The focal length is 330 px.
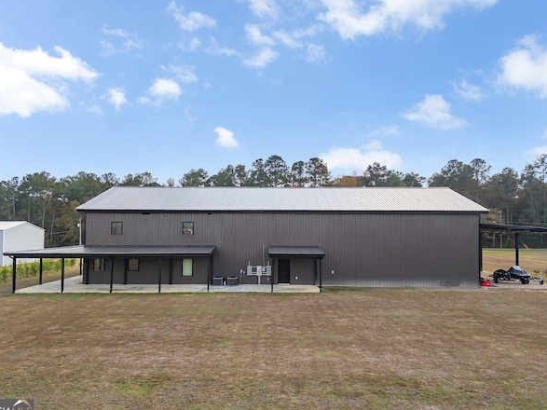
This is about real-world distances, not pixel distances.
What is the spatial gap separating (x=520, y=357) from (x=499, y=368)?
1529mm

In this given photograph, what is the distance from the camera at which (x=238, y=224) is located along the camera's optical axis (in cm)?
2489

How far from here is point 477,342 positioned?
38.8 ft

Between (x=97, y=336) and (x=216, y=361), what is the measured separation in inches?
204

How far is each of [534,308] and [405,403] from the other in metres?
14.6

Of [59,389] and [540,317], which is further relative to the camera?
[540,317]

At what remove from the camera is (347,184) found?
78.4m

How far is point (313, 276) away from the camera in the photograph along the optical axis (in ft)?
80.6

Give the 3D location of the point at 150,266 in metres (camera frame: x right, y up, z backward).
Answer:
(-8.99, -4.54, -24.16)

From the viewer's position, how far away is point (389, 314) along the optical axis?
15744mm

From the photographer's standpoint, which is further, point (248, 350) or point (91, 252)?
point (91, 252)

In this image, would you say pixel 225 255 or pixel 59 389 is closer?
pixel 59 389

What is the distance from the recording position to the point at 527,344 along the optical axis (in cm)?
1179

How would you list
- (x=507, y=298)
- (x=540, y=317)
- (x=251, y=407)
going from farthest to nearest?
(x=507, y=298) → (x=540, y=317) → (x=251, y=407)

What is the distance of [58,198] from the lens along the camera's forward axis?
74.7m

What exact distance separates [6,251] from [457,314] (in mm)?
45270

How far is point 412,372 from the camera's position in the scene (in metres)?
9.20

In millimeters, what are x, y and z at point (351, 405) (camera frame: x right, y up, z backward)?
(1695, -4367, -7363)

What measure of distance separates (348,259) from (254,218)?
7573 mm

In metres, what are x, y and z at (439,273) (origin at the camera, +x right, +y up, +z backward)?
(12.17, -5.05, -24.86)

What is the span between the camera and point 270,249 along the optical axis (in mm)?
23654

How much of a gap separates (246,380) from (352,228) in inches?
701

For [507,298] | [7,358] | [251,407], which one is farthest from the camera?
[507,298]
